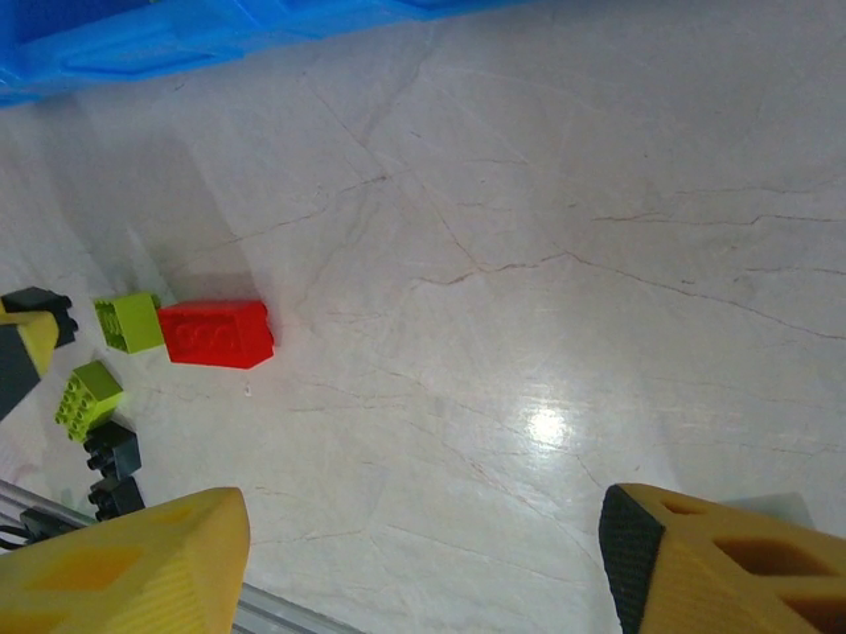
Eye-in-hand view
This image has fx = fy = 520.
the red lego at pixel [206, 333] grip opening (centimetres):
3.4
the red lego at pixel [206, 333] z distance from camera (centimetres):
27.7
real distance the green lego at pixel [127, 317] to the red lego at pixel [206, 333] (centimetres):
4.4
